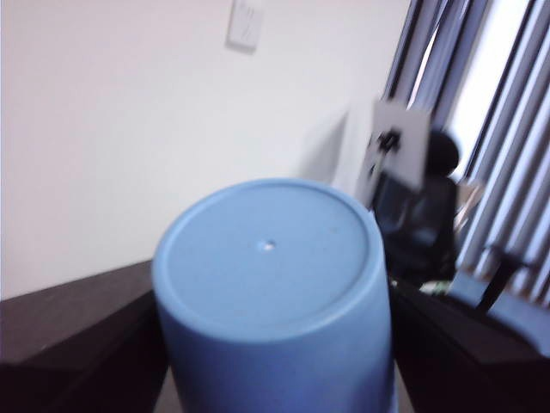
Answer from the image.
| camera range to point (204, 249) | 9.5 cm |
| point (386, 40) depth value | 126.9 cm |
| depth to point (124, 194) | 72.2 cm |
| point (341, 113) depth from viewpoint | 119.6 cm |
